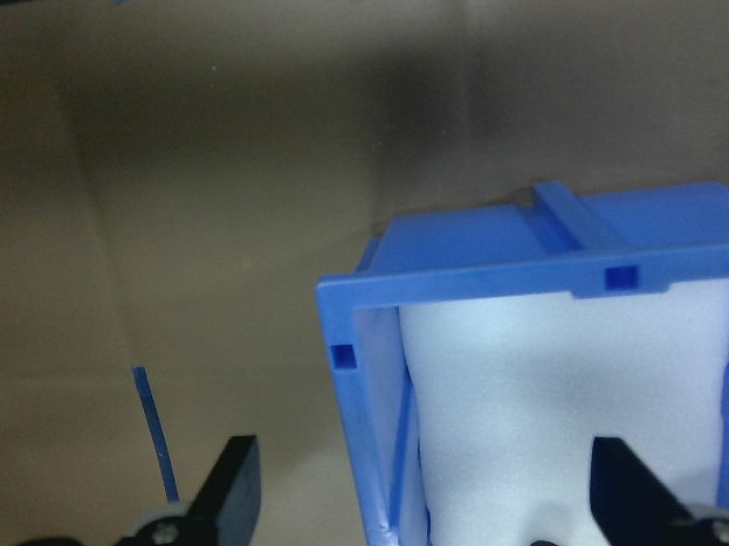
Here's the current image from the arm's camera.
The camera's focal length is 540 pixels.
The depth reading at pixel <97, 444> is 14.3 in.
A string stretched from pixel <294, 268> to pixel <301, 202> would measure 1.5 in.
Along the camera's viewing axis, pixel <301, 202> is 11.5 in out.
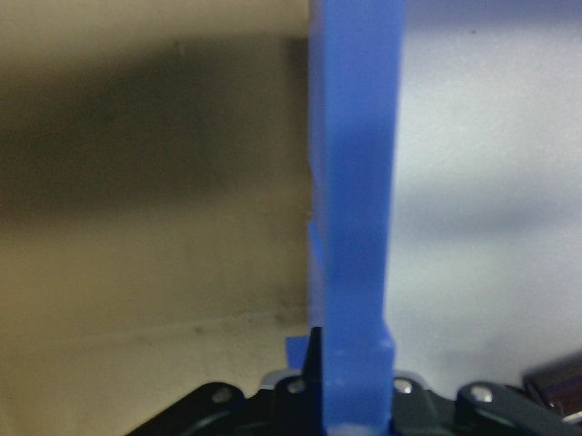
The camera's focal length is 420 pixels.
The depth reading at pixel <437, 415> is 4.0 in.
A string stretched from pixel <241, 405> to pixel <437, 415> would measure 1.9 in.
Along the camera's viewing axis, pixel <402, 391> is 4.5 in out.
